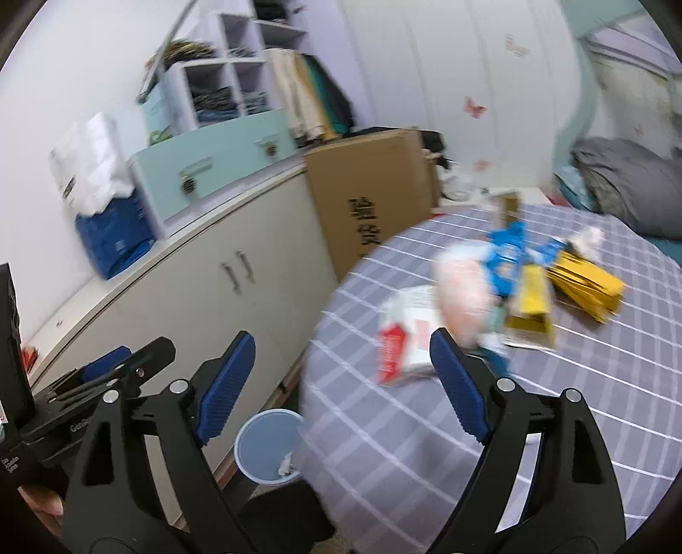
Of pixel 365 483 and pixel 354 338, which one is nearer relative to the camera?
pixel 365 483

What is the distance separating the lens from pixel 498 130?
118.7 cm

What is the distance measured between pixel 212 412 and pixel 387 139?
94.6 cm

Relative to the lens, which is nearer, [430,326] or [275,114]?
[430,326]

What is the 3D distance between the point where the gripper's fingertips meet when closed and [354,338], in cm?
14.9

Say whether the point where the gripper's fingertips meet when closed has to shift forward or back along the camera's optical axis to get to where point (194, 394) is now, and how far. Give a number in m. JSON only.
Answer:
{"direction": "back", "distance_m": 0.063}

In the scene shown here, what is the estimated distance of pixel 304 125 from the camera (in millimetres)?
1112

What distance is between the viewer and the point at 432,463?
0.452ft

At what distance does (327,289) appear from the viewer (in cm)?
129.6

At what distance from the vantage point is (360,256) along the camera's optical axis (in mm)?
1203

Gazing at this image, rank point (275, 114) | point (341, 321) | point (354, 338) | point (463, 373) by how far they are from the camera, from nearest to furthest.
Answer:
1. point (463, 373)
2. point (354, 338)
3. point (341, 321)
4. point (275, 114)

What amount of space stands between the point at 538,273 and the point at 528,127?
1475mm

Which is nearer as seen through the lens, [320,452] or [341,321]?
[320,452]

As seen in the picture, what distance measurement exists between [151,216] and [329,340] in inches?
28.77

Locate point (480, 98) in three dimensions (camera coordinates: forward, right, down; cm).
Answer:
(112.6, 78.4, -93.5)

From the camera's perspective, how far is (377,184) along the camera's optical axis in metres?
0.97

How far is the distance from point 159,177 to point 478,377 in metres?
0.88

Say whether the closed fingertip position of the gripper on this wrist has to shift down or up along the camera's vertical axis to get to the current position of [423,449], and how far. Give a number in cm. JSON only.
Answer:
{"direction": "down", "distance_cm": 10.0}

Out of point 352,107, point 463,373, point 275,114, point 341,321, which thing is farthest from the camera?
point 352,107

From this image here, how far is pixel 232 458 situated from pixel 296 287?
0.77 metres

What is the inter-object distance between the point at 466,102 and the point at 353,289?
1446 mm

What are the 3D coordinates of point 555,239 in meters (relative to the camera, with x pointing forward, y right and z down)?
(0.295, 0.316, -0.034)

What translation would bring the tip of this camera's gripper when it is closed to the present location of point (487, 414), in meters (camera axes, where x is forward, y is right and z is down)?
(-0.070, 0.042, 0.008)

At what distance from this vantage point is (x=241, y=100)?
87.0 centimetres

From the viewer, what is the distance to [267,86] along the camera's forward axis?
1018 mm

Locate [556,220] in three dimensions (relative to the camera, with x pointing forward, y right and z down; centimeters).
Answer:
(34.7, 37.7, -7.4)

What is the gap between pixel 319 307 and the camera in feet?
4.08
